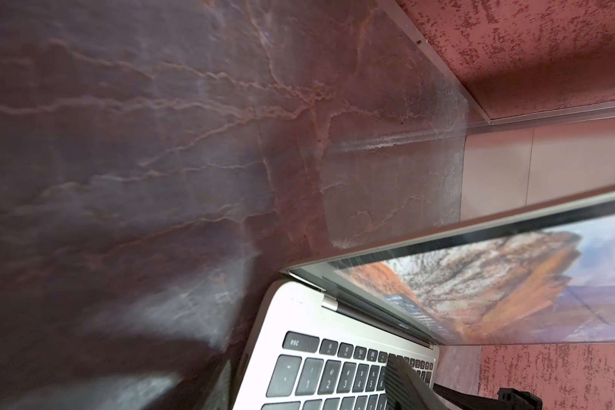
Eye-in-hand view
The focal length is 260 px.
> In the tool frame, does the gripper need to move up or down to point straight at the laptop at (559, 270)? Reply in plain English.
To aim directly at the laptop at (559, 270), the end effector must shift, in its own frame, up.
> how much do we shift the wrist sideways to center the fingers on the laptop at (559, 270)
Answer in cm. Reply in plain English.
With respect to the gripper tips, the lateral displacement of the laptop at (559, 270) is 9.3 cm right.
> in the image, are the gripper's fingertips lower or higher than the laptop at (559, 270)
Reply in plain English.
The gripper's fingertips are lower in the image.
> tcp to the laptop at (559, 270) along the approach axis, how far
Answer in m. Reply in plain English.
Along the gripper's pointing direction, the laptop at (559, 270) lies ahead of the fingertips by 0.014 m.
